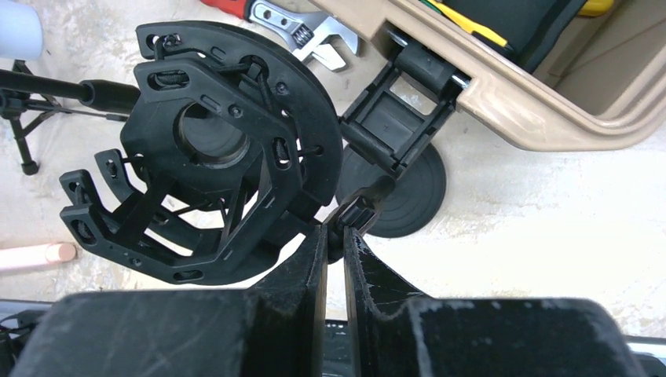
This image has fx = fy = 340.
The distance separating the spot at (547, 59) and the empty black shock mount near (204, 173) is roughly 28.9cm.
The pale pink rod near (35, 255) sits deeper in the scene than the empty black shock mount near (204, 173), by 31.2cm.
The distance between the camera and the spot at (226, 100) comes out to 11.5cm.
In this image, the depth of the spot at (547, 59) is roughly 28.4cm.
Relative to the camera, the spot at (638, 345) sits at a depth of 29.4cm.
